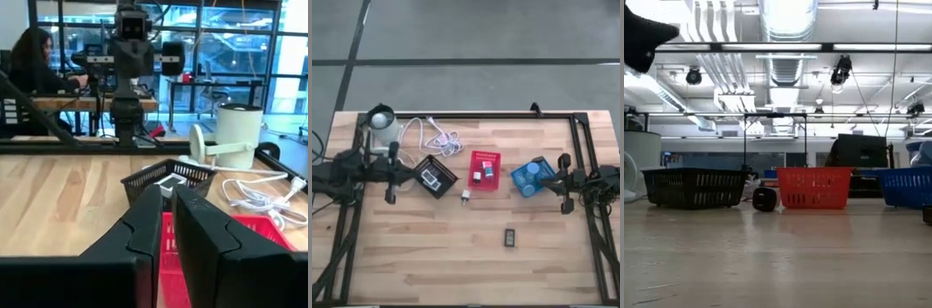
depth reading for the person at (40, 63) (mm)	1812
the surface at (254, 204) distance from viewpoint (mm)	475
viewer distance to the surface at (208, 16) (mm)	4426
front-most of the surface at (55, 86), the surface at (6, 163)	surface at (6, 163)
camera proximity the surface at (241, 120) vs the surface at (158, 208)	surface at (158, 208)
